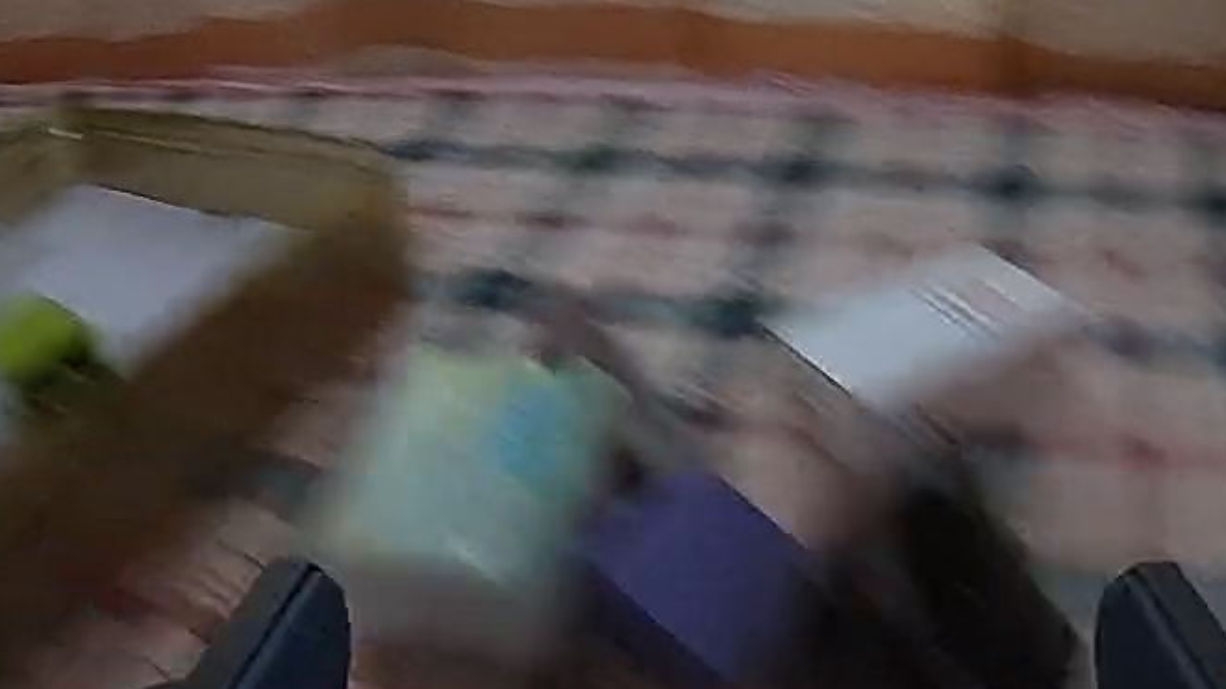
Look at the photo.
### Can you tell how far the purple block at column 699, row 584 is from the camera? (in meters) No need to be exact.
0.23 m.

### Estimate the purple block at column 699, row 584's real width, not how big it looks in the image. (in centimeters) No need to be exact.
5 cm.

